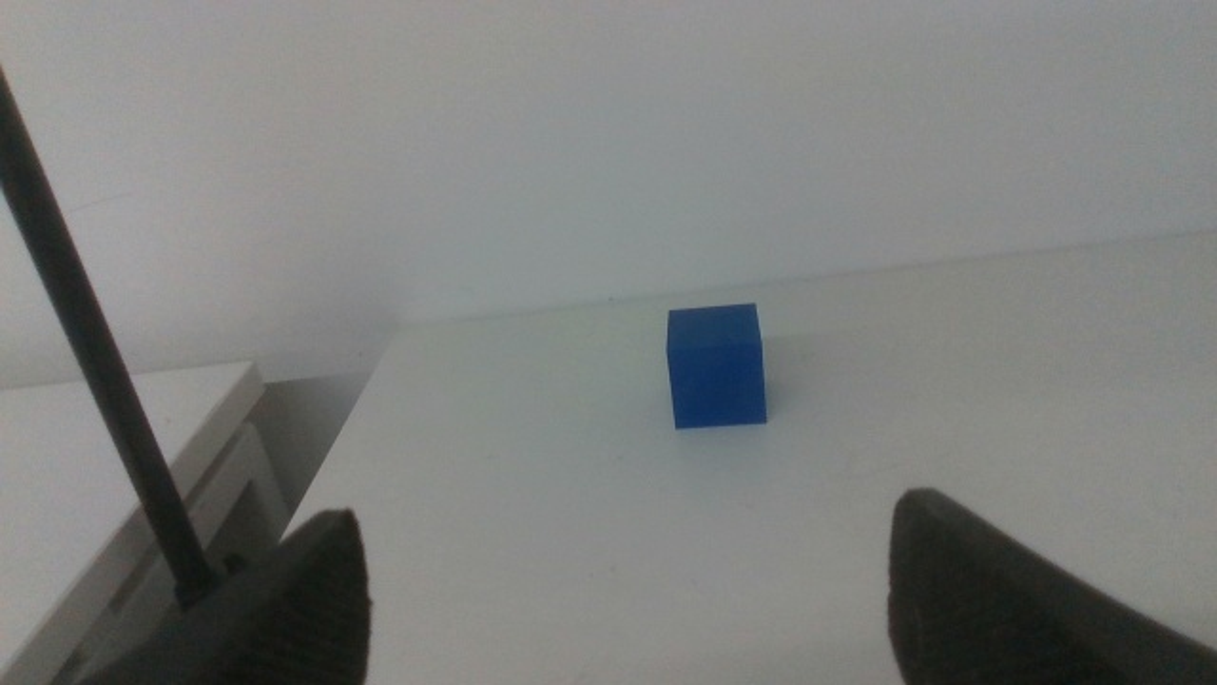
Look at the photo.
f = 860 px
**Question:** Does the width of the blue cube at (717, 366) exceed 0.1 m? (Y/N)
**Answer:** N

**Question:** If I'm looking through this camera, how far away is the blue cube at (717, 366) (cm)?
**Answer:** about 45.6 cm

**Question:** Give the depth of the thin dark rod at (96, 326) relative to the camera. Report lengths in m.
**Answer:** about 0.421 m

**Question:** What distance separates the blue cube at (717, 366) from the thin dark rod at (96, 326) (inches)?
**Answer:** about 12.2 in

